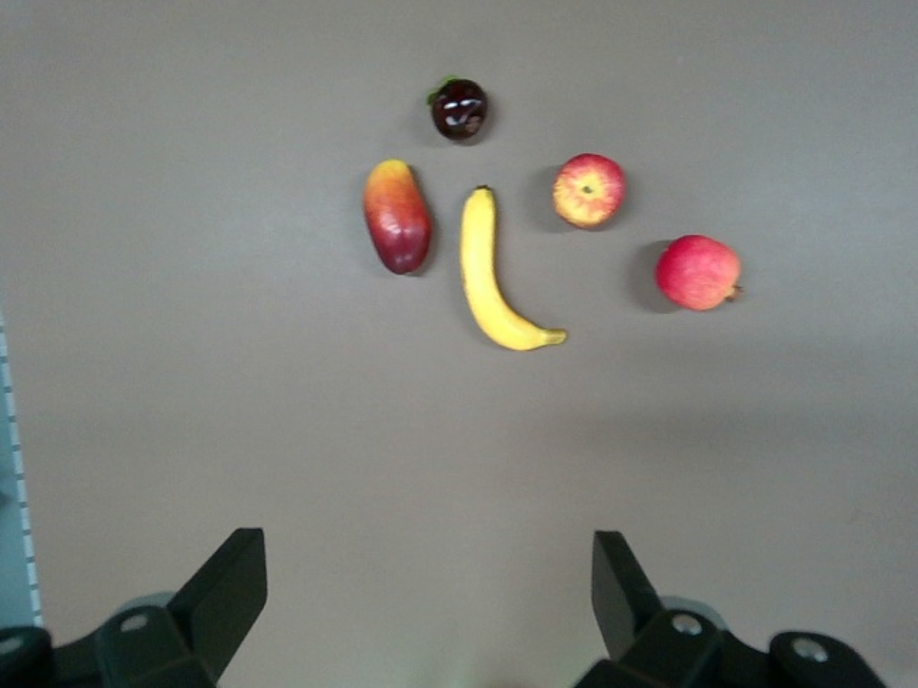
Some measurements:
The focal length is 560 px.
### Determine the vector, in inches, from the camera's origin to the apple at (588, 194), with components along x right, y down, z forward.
(4.9, -6.1, 21.6)

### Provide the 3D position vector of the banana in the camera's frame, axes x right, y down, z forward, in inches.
(1.5, -1.2, 23.9)

